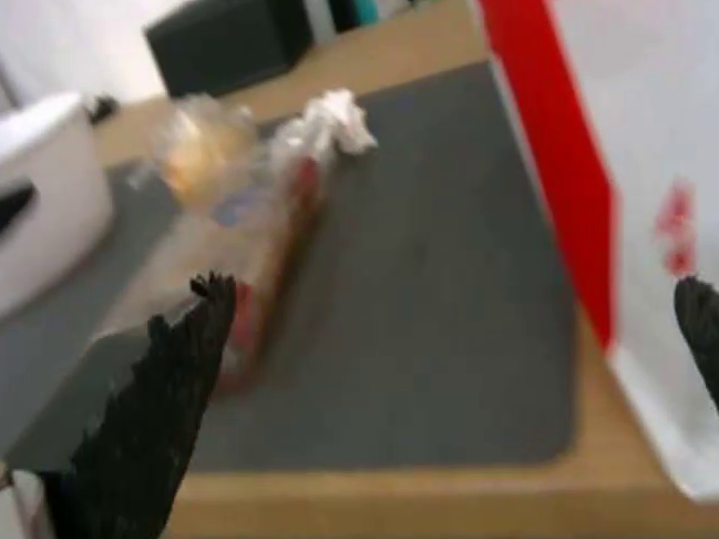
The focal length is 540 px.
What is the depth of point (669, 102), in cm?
14.6
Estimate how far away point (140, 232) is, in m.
0.488
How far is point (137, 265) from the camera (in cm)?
44.2
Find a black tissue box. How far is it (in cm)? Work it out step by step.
Location: (242, 34)
Endpoints: (159, 67), (305, 9)
Span in the image = sqrt((305 - 159)^2 + (67 - 9)^2) = 157 px
True span: about 22.4 cm
Depth = focal length * true span / span in the image = 540 * 22.4 / 157 = 77.0 cm
